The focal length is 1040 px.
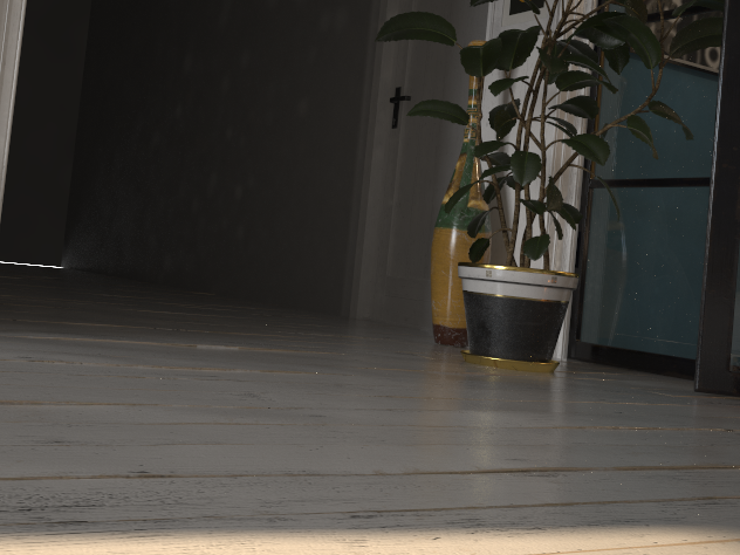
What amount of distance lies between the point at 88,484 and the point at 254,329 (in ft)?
8.25

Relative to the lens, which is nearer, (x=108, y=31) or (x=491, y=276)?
(x=491, y=276)

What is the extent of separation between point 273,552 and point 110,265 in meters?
7.25

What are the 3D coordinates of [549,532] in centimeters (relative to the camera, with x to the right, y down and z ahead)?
(18, 25, 107)

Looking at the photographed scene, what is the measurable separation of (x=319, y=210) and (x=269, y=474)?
4.35 m

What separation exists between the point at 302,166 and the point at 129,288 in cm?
122

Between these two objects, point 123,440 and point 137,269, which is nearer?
point 123,440

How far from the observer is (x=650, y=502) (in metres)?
1.29

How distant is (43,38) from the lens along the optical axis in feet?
28.3

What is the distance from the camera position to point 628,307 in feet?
12.0

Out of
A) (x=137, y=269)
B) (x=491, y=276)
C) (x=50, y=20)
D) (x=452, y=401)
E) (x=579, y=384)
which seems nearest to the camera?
(x=452, y=401)

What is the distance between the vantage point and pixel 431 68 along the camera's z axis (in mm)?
4995

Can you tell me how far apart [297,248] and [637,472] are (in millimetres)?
4220

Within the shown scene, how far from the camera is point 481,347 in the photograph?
122 inches

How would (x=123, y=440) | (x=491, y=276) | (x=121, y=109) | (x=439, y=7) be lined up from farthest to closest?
(x=121, y=109), (x=439, y=7), (x=491, y=276), (x=123, y=440)

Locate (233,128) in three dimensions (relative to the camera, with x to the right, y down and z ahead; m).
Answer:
(-0.85, -0.93, 6.37)

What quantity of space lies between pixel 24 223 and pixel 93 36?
5.62 ft

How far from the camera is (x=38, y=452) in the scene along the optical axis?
114 cm

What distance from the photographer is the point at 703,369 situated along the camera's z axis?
2851 millimetres

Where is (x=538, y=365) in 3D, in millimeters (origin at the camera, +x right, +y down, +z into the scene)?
(479, 251, 3057)

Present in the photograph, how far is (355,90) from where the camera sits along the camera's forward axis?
529 cm

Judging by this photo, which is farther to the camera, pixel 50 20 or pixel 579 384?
pixel 50 20

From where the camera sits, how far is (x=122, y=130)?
26.0 ft
